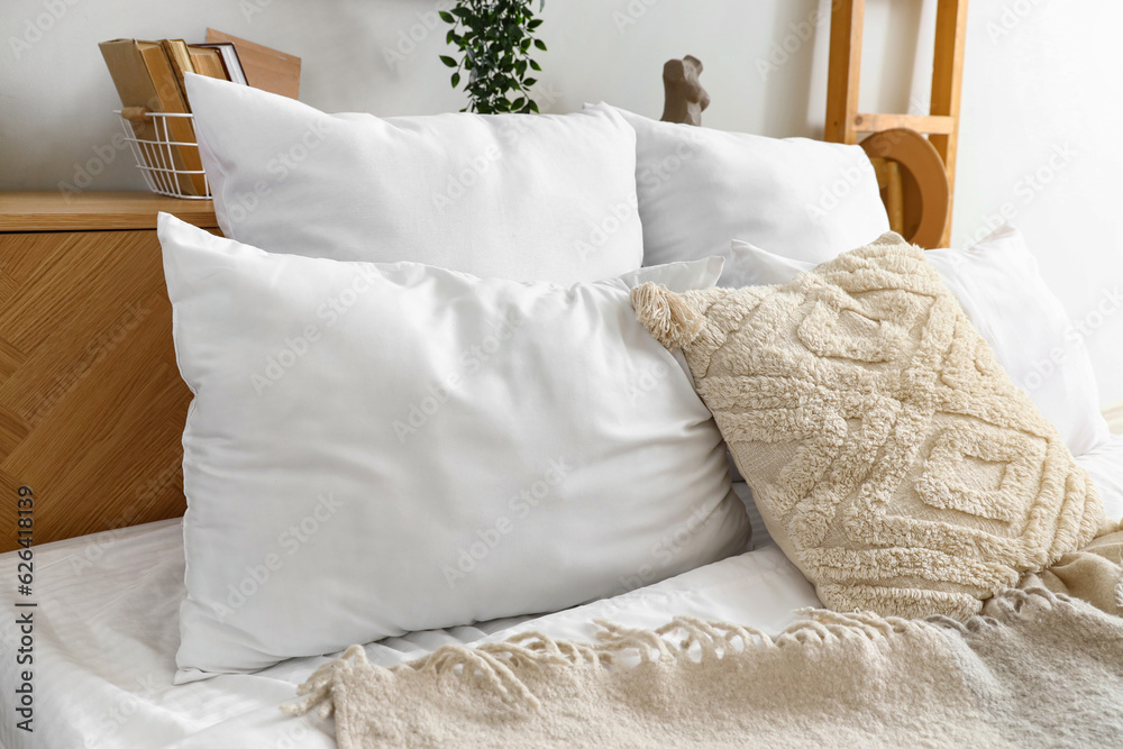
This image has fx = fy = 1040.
For the wooden figurine at pixel (683, 91), the width is 0.2 ft.
Along its longest axis, the beige textured cushion at pixel (882, 432) measures 1.7 ft.
Of the two, the wire basket at pixel (166, 152) and the beige textured cushion at pixel (882, 432), the farther is the wire basket.
